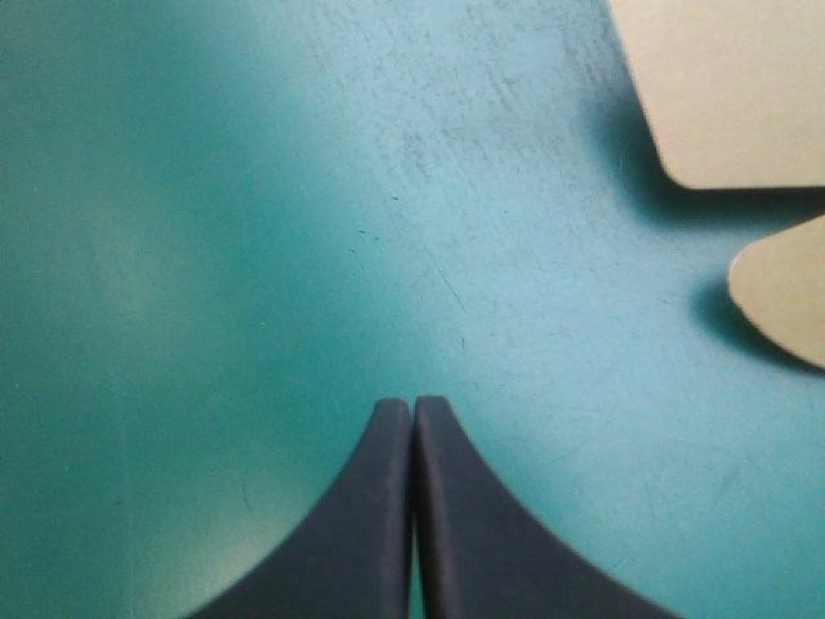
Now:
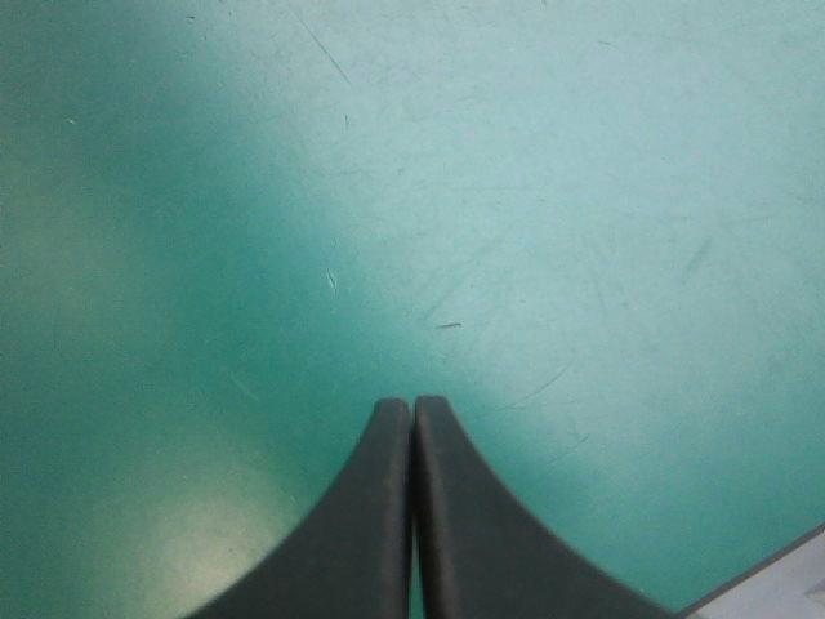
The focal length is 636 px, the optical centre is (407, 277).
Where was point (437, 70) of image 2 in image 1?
[533, 309]
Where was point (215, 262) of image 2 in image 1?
hidden
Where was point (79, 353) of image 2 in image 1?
[260, 501]
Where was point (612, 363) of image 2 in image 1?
[657, 558]
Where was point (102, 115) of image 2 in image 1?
[286, 319]
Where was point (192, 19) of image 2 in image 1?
[355, 253]
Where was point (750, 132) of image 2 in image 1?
[774, 385]
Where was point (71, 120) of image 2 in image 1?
[264, 321]
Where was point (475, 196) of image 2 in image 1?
[557, 412]
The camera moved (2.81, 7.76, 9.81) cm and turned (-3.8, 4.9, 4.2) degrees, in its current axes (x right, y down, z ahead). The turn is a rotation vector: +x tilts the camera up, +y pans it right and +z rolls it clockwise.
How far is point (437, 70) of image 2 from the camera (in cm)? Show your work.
Match in image 1: (533, 309)
Lens distortion: small
Corrected for the turn = (533, 309) rotated by (3.8, -4.9, -4.2) degrees = (478, 259)
Parallax in y = 259 - 70 = 189 px
Pixels from centre = 259 - 277 = -18 px
Depth = (focal length * move down - pixels from centre * move ahead) / parallax = (636 * 7.76 - (-18) * 9.81) / 189 = (4935.36 - (-176.58)) / 189 = 5111.94 / 189 = 27.0 cm
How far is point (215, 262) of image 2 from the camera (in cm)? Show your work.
Match in image 1: hidden, so can't triangulate
Depth ≈ 26.3 cm
